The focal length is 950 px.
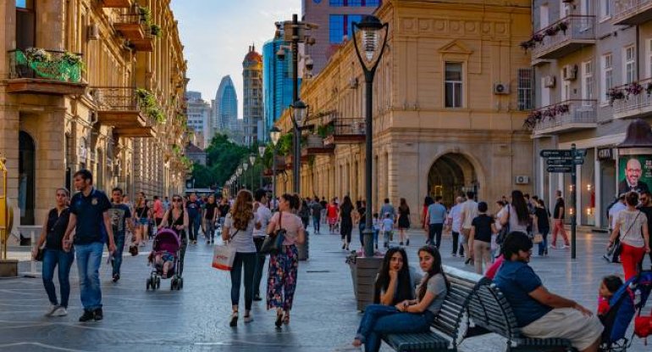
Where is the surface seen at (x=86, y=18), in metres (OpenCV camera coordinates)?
(-8.23, -5.42, 32.62)

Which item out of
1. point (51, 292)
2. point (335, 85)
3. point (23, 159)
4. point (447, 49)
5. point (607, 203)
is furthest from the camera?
point (335, 85)

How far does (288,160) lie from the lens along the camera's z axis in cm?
7575

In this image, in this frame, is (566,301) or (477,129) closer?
(566,301)

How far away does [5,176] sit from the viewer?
18375mm

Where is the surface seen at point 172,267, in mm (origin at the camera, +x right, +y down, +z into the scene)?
(-2538, 1510, 15664)

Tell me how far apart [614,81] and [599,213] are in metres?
5.22

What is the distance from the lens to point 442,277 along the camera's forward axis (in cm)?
841

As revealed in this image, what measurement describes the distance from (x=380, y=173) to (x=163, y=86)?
984 inches

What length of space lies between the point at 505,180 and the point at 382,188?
6.10 meters

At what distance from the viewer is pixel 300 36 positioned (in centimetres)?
2466

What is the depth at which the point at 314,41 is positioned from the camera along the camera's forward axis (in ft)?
101

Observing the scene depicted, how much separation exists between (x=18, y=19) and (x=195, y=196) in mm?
10628

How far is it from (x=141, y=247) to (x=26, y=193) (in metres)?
3.76

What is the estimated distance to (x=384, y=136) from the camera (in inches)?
1839

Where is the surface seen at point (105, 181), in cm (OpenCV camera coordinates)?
(-883, 24, 3797)

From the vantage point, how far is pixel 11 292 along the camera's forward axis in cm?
1504

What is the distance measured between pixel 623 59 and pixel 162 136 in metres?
39.2

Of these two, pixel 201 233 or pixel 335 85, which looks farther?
pixel 335 85

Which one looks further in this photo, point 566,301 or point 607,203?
point 607,203

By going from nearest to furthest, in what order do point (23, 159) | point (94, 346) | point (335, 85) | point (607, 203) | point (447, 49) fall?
1. point (94, 346)
2. point (23, 159)
3. point (607, 203)
4. point (447, 49)
5. point (335, 85)

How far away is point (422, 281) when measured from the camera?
28.0 ft

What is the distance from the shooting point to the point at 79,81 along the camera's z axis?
27922mm
